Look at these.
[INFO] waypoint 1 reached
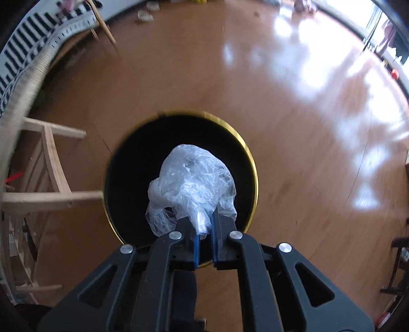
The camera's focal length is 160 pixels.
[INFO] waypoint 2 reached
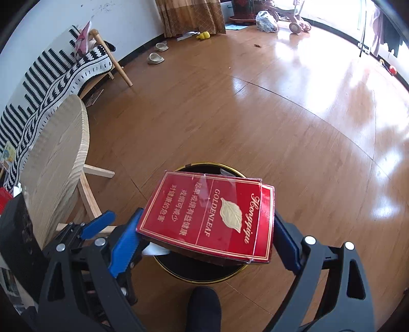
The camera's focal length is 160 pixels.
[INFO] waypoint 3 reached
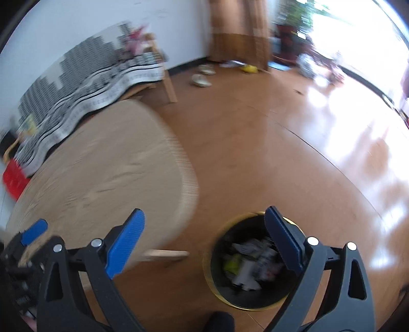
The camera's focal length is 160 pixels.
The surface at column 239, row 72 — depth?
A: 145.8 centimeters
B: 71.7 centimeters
A: 145.8 centimeters
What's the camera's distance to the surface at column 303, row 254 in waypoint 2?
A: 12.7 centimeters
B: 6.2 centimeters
B: 6.2 centimeters
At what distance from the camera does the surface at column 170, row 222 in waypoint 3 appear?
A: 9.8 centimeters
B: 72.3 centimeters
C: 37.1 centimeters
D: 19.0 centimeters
D: 19.0 centimeters
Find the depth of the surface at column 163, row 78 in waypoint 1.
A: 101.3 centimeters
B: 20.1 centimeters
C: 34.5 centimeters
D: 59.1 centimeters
D: 59.1 centimeters
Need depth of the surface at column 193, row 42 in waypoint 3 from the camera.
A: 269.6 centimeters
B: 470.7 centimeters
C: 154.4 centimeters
C: 154.4 centimeters
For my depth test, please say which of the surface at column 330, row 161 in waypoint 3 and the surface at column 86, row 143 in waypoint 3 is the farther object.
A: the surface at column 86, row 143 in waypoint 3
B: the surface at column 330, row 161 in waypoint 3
B: the surface at column 330, row 161 in waypoint 3
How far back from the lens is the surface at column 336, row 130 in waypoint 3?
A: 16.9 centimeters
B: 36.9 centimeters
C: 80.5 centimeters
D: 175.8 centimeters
C: 80.5 centimeters
